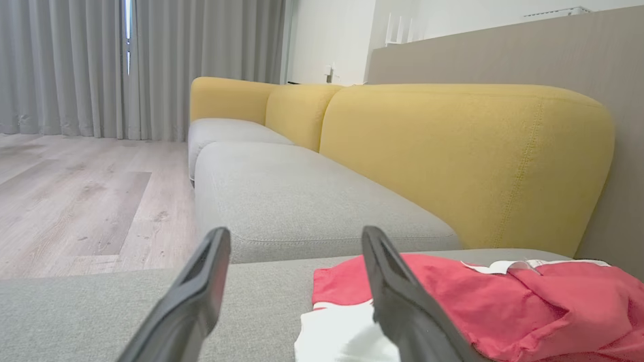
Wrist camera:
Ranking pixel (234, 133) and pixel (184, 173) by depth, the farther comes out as pixel (184, 173).
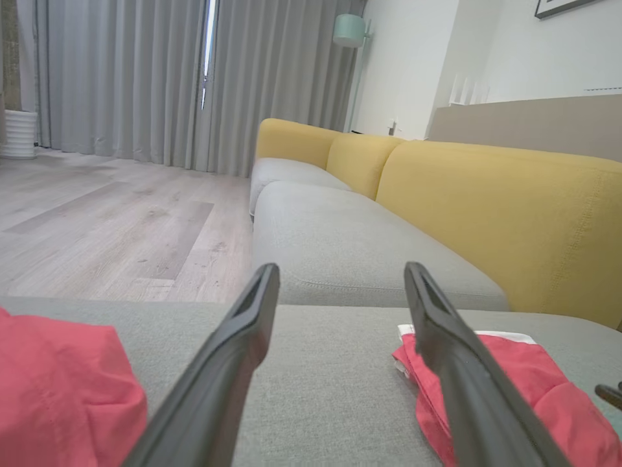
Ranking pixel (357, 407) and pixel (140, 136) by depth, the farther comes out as pixel (140, 136).
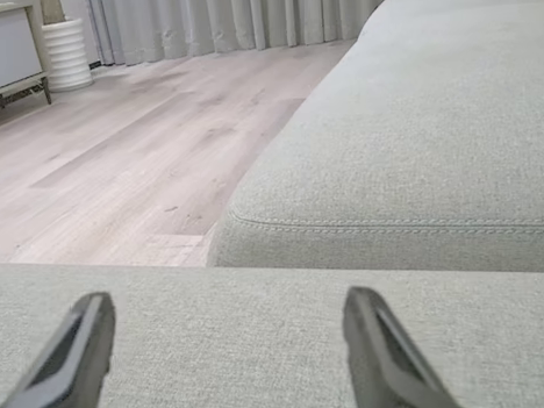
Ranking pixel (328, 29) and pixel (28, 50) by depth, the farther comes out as pixel (328, 29).
